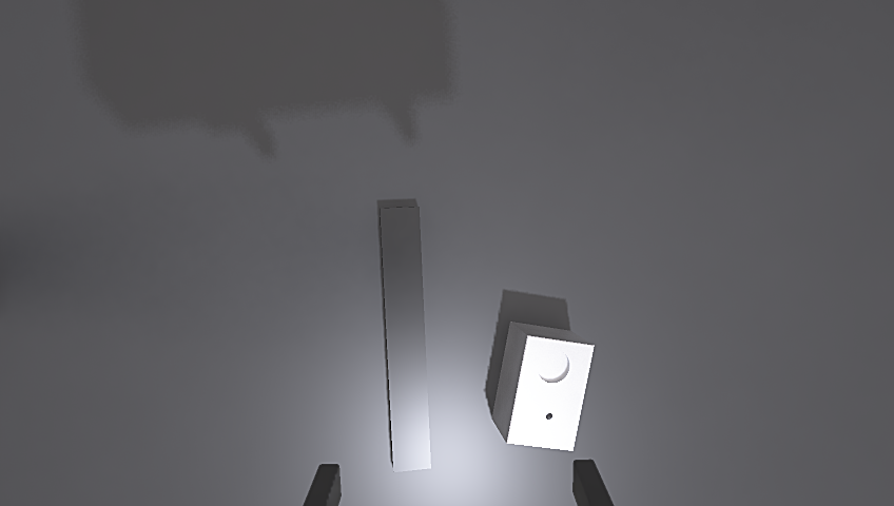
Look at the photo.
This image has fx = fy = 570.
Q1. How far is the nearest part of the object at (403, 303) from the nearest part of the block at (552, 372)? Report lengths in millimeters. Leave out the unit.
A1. 42

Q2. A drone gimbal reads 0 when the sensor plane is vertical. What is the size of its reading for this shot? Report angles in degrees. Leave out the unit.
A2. 80

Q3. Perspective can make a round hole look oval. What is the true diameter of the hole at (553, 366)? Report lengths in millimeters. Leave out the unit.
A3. 20

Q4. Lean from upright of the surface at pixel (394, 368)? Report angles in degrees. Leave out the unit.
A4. 90

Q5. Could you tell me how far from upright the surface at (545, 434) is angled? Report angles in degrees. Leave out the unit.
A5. 90

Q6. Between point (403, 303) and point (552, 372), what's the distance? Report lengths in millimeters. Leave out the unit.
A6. 98

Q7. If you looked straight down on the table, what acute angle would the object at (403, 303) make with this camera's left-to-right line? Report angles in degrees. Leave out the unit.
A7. 88

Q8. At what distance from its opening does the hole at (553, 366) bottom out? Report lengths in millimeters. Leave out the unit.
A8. 3

